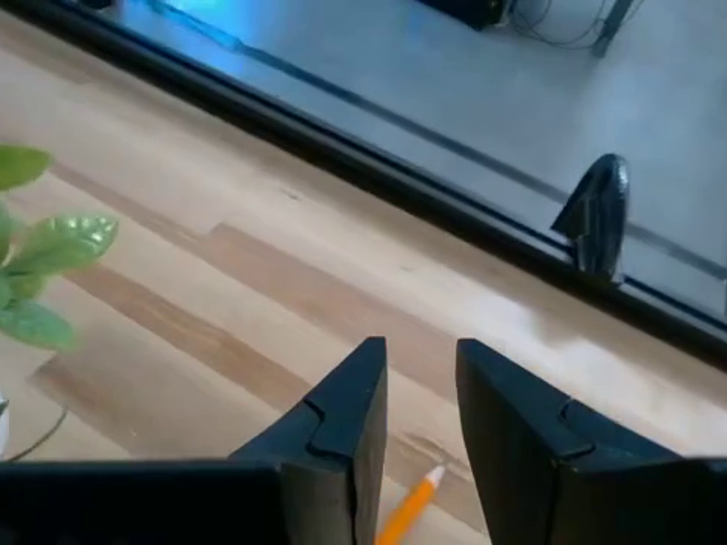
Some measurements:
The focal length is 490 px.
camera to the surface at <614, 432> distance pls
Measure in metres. 0.063 meters
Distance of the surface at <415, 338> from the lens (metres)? 0.252 meters
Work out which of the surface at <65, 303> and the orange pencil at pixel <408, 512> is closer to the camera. the orange pencil at pixel <408, 512>
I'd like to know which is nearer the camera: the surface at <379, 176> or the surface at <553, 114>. the surface at <379, 176>
